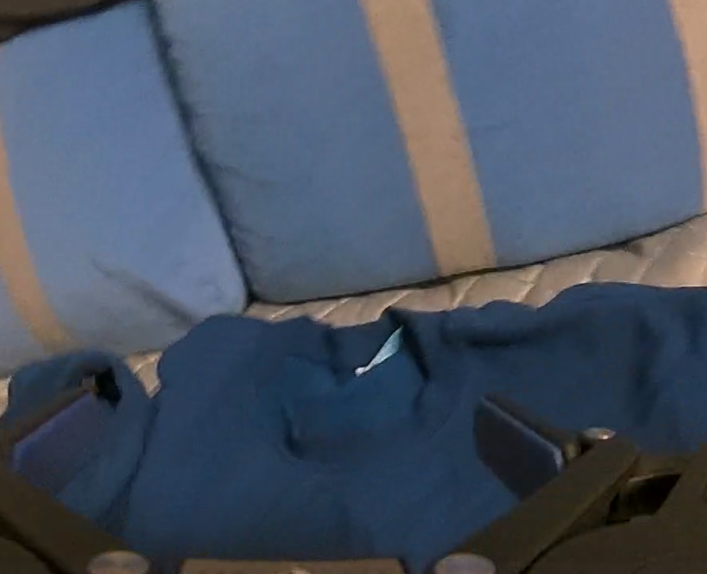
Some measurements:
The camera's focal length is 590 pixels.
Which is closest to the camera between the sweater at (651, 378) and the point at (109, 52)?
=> the sweater at (651, 378)
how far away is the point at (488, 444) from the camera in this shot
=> approximately 0.127 m
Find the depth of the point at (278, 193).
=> approximately 0.432 m
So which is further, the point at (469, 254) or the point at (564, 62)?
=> the point at (469, 254)
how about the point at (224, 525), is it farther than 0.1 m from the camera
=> yes
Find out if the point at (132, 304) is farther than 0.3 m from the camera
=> yes
